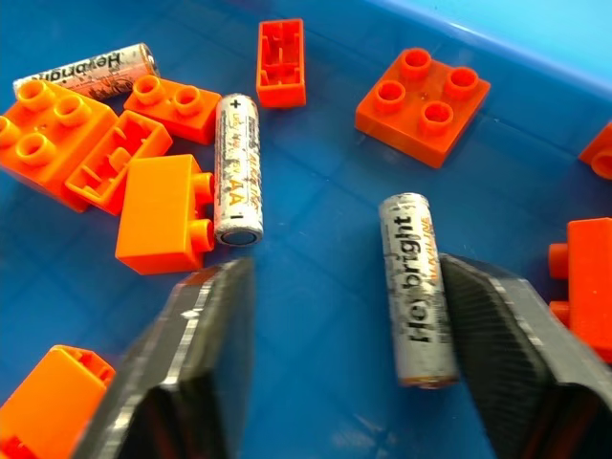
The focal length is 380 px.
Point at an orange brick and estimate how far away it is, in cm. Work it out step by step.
Location: (424, 102)
Edge pixels: (378, 81), (467, 125)
Size in the image = sqrt((467 - 378)^2 + (125 - 81)^2) = 99 px
True size ≈ 3.0 cm
Distance from the camera = focal length * true size / size in the image = 380 * 3.0 / 99 = 11.5 cm
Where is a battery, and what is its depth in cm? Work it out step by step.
Location: (426, 363)
Edge pixels: (397, 195), (429, 388)
Size in the image = sqrt((429 - 397)^2 + (388 - 195)^2) = 196 px
True size ≈ 4.7 cm
Distance from the camera = focal length * true size / size in the image = 380 * 4.7 / 196 = 9.1 cm
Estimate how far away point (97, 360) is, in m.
0.097
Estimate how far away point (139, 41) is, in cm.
15.6
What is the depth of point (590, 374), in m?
0.057
